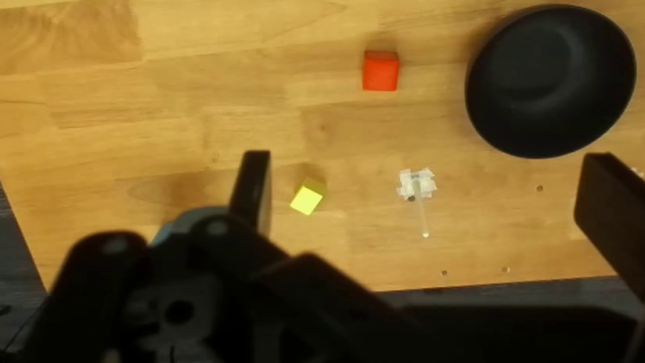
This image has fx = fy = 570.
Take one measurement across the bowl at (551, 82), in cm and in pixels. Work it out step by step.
True size ≈ 16.8 cm
Edges: (465, 81), (635, 81)
Size in pixels = 635 − 465 = 170 px
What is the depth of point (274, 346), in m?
0.097
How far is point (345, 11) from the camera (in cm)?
62.7
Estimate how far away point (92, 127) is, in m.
0.702
